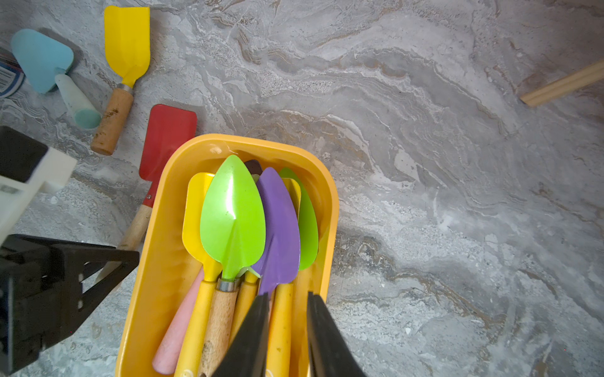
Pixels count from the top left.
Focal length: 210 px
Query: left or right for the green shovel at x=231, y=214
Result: left
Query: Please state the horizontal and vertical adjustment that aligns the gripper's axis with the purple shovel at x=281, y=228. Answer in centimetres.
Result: 0.9 cm left; 3.0 cm down
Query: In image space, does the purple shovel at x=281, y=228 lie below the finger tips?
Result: no
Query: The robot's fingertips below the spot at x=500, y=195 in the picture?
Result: yes
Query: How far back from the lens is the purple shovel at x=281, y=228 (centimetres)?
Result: 19.2 cm
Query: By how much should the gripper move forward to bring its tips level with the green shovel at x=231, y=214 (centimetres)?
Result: 9.8 cm
